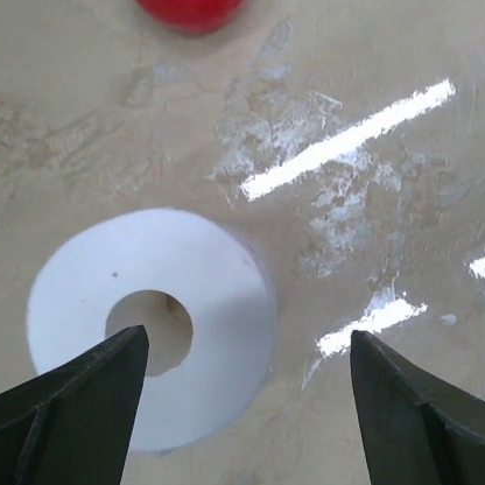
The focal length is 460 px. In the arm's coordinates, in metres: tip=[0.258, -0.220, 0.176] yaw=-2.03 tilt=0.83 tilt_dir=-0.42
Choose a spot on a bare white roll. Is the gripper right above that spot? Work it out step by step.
Bare white roll: at (175, 253)
Where the gripper would land: (256, 319)
Offset right in the image ≈ -0.034 m
Offset up in the image ≈ 0.028 m
Image right, in the arm's axes = (cos(yaw), sin(yaw)) = (cos(-2.03), sin(-2.03)) = (-0.443, -0.896)
Image up, in the arm's axes = (-sin(yaw), cos(yaw)) = (0.896, -0.443)
Move = offset right × image right + offset up × image up = -0.034 × (-0.443, -0.896) + 0.028 × (0.896, -0.443) = (0.040, 0.018) m
New position = tip + move = (0.258, -0.220) + (0.040, 0.018) = (0.298, -0.202) m
Length of the move = √(0.040² + 0.018²) = 0.044 m
Lined up (within 0.02 m)? 0.044 ≥ 0.02, so no
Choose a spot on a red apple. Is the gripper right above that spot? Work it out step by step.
Red apple: at (192, 6)
Where the gripper would land: (256, 319)
Offset right in the image ≈ -0.039 m
Offset up in the image ≈ 0.167 m
Image right, in the arm's axes = (cos(yaw), sin(yaw)) = (cos(-2.03), sin(-2.03)) = (-0.443, -0.896)
Image up, in the arm's axes = (-sin(yaw), cos(yaw)) = (0.896, -0.443)
Move = offset right × image right + offset up × image up = -0.039 × (-0.443, -0.896) + 0.167 × (0.896, -0.443) = (0.167, -0.039) m
New position = tip + move = (0.258, -0.220) + (0.167, -0.039) = (0.425, -0.259) m
Length of the move = √(0.167² + (-0.039)²) = 0.171 m
Lined up (within 0.02 m)? 0.171 ≥ 0.02, so no
